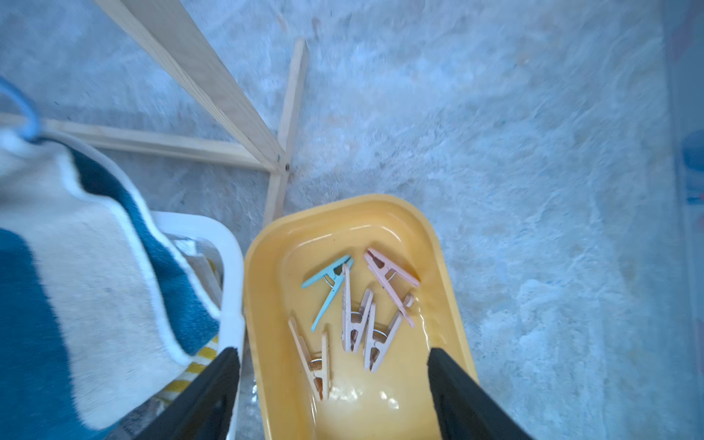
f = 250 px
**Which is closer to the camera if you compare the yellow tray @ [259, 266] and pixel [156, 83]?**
yellow tray @ [259, 266]

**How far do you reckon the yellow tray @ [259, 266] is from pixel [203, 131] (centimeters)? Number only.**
18.6

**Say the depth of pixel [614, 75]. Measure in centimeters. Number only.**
25.4

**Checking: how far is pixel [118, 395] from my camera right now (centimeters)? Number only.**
14.8

